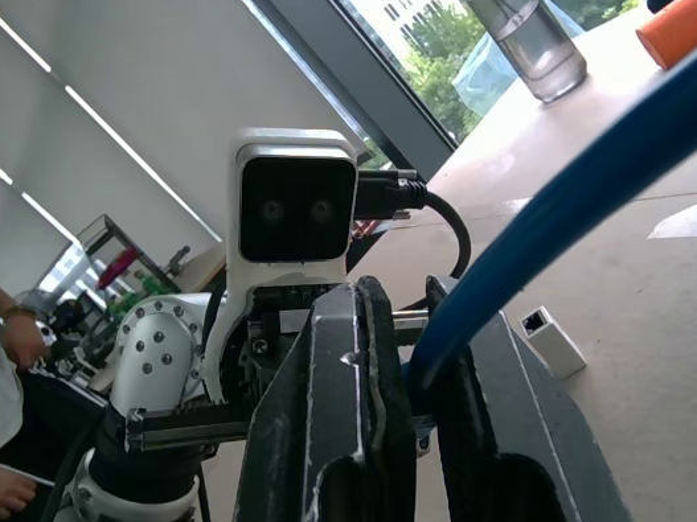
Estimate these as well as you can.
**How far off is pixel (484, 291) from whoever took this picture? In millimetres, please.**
Looks like 61 millimetres.

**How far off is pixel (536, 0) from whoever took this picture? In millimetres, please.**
Looks like 587 millimetres.

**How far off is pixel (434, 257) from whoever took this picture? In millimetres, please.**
Looks like 514 millimetres.

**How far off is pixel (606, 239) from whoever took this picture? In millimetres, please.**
Looks like 332 millimetres.

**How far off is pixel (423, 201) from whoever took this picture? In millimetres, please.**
Looks like 218 millimetres.

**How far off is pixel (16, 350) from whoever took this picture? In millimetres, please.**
Looks like 991 millimetres.

